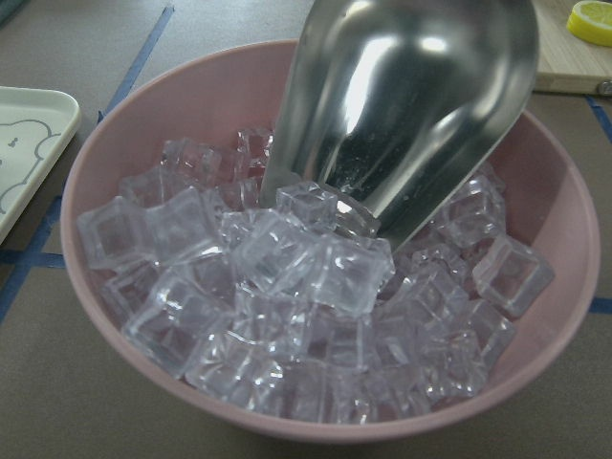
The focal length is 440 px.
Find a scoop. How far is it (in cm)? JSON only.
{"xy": [406, 90], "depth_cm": 17.7}
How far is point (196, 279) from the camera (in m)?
0.163
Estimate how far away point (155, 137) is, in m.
0.213
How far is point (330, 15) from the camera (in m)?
0.182
